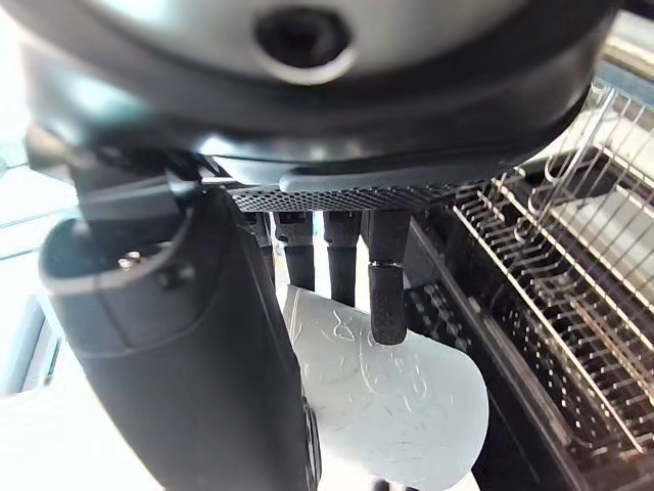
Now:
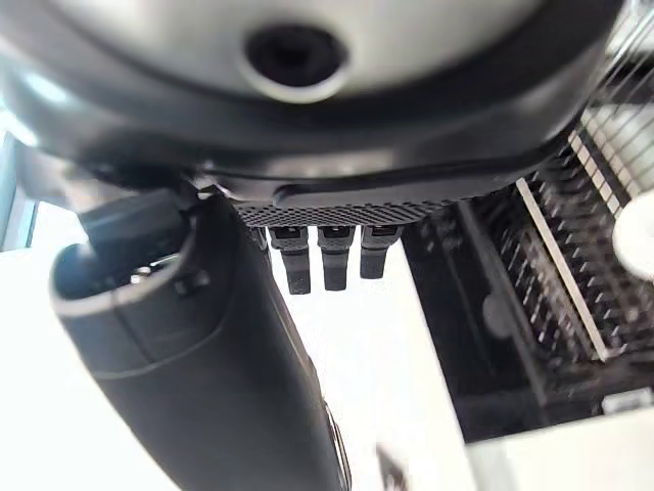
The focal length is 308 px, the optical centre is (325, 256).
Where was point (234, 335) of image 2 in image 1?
on the gripper
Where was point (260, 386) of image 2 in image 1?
on the gripper
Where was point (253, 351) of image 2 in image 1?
on the gripper
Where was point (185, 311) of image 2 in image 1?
on the gripper
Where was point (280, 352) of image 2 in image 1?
on the gripper
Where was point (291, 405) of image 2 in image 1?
on the gripper
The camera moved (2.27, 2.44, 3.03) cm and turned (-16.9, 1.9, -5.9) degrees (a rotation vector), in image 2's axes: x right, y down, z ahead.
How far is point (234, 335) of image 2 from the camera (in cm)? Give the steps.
Match in image 1: it moves with the camera, so can't triangulate
Estimated depth ≈ 6.3 cm
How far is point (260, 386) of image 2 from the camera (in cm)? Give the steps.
Match in image 1: it moves with the camera, so can't triangulate
Estimated depth ≈ 7.0 cm
